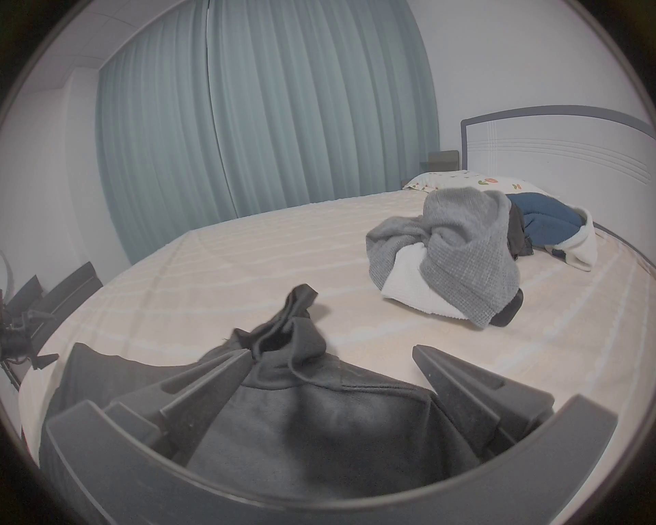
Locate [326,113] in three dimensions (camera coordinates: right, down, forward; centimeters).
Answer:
(-0.7, -103.9, 101.9)

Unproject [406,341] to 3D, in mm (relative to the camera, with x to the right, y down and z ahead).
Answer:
(74, 75, 151)

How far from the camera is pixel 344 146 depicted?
1131 mm

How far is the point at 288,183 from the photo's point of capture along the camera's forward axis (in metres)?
1.21

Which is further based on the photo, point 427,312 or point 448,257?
point 427,312

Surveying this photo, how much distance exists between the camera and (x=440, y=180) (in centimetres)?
74.0

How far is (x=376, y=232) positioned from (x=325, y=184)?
1089mm

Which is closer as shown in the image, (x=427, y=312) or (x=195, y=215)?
(x=427, y=312)

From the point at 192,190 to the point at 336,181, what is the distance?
3.787ft

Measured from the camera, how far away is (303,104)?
3.181 ft

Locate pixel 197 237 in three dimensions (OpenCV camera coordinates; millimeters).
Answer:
(-636, -123, 748)

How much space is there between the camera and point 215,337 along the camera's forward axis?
0.605 feet

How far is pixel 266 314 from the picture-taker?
213 mm

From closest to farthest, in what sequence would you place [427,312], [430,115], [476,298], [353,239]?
1. [476,298]
2. [427,312]
3. [353,239]
4. [430,115]

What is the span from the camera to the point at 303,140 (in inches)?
42.87

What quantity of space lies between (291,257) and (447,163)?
1.35 metres

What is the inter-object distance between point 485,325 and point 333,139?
4.452 ft

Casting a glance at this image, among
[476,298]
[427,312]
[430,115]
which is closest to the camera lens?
[476,298]

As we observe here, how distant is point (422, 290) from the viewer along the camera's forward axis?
168mm

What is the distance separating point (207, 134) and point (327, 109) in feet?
2.94

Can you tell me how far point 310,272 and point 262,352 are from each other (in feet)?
0.56

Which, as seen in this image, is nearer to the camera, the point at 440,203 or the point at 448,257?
the point at 448,257

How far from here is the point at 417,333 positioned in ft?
0.51
